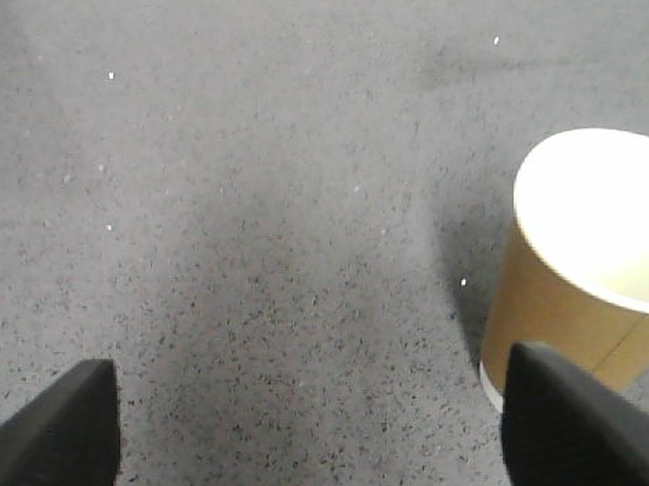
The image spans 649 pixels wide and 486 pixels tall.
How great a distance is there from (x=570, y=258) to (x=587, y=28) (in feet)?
1.09

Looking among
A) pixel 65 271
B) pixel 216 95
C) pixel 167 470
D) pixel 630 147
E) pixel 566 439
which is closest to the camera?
pixel 566 439

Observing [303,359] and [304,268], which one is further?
[304,268]

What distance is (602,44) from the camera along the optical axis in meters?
0.55

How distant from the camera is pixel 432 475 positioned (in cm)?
32.2

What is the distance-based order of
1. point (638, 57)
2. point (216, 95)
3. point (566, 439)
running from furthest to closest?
point (638, 57)
point (216, 95)
point (566, 439)

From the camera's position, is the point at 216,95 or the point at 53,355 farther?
the point at 216,95

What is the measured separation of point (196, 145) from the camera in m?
0.46

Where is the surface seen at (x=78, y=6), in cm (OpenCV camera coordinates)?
(-20.2, -19.5, 55.6)

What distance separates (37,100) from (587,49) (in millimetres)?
421

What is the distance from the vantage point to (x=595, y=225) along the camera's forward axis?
30.5 cm

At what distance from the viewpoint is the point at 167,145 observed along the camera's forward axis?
456 millimetres

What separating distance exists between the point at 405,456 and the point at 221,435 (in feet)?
0.29

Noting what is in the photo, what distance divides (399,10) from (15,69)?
12.13 inches

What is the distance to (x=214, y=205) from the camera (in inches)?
16.66

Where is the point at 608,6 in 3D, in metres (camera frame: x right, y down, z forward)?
(0.243, -0.203, 0.589)

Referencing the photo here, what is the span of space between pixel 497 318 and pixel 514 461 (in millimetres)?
198

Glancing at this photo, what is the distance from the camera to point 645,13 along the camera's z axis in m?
0.59

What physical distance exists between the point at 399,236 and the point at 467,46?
213mm

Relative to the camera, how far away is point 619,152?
28.6 cm

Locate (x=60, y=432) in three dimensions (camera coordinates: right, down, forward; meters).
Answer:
(-0.034, 0.025, 0.089)

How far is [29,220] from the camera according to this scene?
0.41m

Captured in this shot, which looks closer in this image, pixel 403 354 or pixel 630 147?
pixel 630 147
